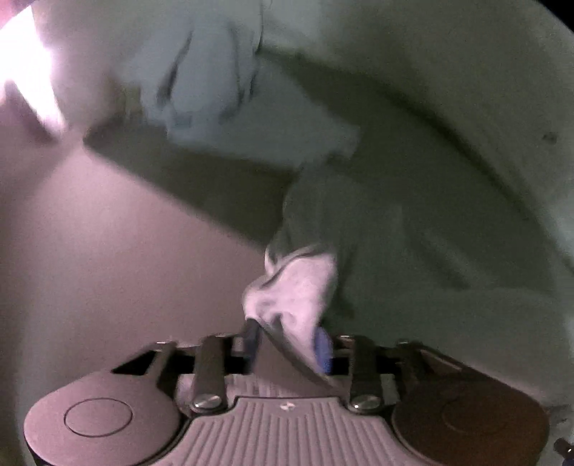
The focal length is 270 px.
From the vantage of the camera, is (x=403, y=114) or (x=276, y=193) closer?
(x=276, y=193)

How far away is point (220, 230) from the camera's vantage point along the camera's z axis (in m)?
0.244

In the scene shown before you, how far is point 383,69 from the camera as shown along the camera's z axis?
0.365m

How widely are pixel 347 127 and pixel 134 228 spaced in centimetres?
31.4

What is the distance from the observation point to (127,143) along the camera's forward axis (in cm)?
27.2

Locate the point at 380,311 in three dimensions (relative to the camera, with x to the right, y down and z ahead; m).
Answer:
(0.082, 0.049, 0.243)

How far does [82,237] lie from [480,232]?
50.0 centimetres

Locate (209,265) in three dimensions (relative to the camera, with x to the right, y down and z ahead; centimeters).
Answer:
(-7.3, 0.6, 22.8)

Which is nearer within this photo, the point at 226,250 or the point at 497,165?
the point at 226,250

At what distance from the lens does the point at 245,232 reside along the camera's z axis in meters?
0.248

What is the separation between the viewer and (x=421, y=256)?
283 mm

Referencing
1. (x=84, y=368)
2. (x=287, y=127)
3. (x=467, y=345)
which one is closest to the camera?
(x=84, y=368)

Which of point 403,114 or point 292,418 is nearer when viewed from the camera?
point 292,418

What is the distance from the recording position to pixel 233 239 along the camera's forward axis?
0.796 ft

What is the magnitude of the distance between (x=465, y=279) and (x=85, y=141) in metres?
0.531

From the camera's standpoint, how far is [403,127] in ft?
1.314

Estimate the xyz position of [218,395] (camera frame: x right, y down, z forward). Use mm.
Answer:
(-20, 36, 64)

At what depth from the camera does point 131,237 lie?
0.223 metres

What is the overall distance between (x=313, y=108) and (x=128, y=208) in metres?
0.298

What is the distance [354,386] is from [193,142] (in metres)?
0.308

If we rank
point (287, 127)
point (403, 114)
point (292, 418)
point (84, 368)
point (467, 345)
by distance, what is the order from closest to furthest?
point (292, 418) → point (84, 368) → point (467, 345) → point (287, 127) → point (403, 114)

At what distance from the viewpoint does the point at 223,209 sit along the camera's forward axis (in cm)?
25.5

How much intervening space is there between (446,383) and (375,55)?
491 millimetres
